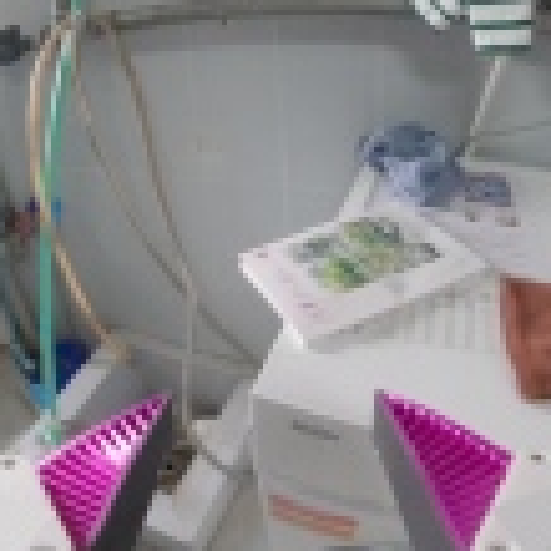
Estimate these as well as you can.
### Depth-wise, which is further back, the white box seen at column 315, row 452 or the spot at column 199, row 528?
The spot at column 199, row 528.

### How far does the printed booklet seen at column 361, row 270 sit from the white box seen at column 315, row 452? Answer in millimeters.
199mm.

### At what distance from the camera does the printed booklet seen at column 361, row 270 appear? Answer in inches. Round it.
18in.

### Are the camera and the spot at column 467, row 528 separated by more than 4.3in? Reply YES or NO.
NO.

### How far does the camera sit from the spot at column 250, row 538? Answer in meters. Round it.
0.97m.

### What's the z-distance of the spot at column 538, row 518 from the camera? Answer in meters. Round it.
0.07m.

